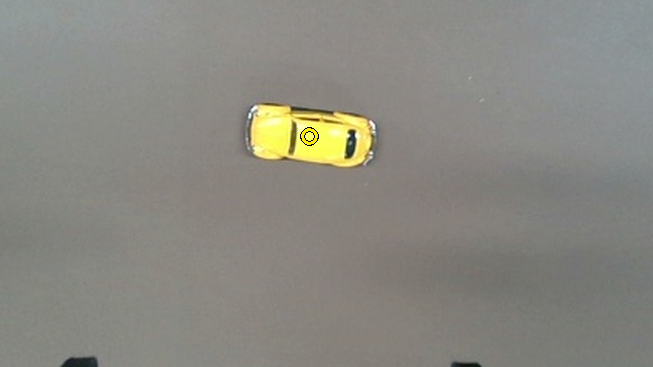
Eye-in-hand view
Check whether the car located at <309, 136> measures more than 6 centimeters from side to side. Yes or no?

no

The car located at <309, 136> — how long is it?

11.2 centimeters

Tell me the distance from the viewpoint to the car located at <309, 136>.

50.7 centimeters

